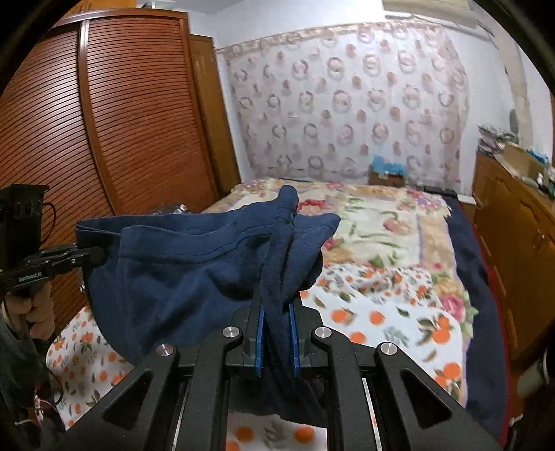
Input: I want to know how far the orange-print sheet at [375, 322] is from the camera.
A. 256 mm
B. 522 mm
C. 1061 mm
D. 2157 mm
Output: A
Input: I'd like to know the distance between the orange-print sheet at [375, 322] and the point at [265, 149].
A. 2085 mm
B. 8582 mm
C. 17414 mm
D. 4230 mm
Output: A
Input: What depth would a depth sensor at the camera report for the point at [340, 242]?
A. 1605 mm
B. 824 mm
C. 423 mm
D. 217 mm
Output: B
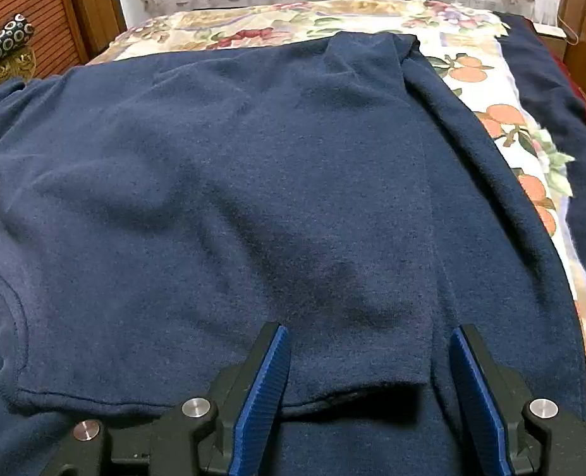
Input: I want to know how far the point at [400, 218] is from the camera.
A. 278 mm
B. 156 mm
C. 497 mm
D. 886 mm
Output: B
Input: I'd like to know the distance between the point at [400, 218] and the point at [224, 296].
A. 75 mm
B. 123 mm
Output: A
Input: What depth would a depth sensor at the camera report for the point at [122, 42]?
A. 2331 mm
B. 659 mm
C. 1240 mm
Output: C
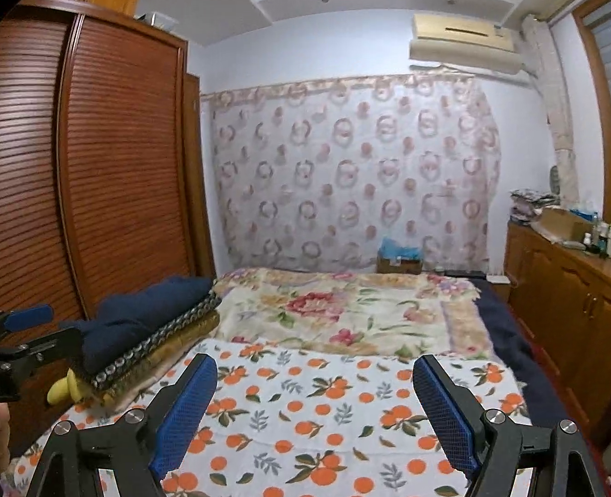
Input: I want to know how far the navy garment at [147, 313] is from the camera.
A. 406 mm
B. 1498 mm
C. 211 mm
D. 780 mm
Output: A
Input: I'd like to know the distance between the navy garment at [147, 313] and the point at [444, 291].
A. 501 mm
B. 768 mm
C. 1176 mm
D. 327 mm
Output: C
Input: What depth would a depth sensor at the camera report for the point at [251, 316]?
A. 510 mm
B. 1109 mm
C. 752 mm
D. 346 mm
Output: B
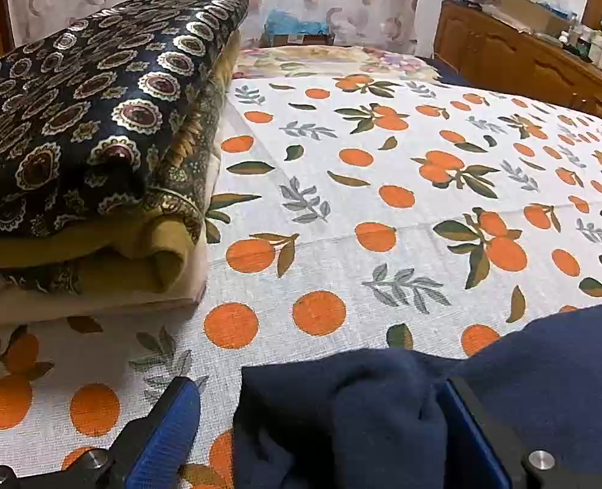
Input: I want to know how far the point at [524, 58] is from the camera.
A. 717 mm
B. 2397 mm
C. 1311 mm
D. 4382 mm
Output: C
Input: I'd like to know the distance between the point at [524, 58] and the navy blue garment at [601, 404].
A. 1739 mm
B. 3760 mm
Output: A
Input: What depth would a depth sensor at the camera report for the navy blue garment at [601, 404]?
A. 101 mm
B. 152 mm
C. 228 mm
Output: A
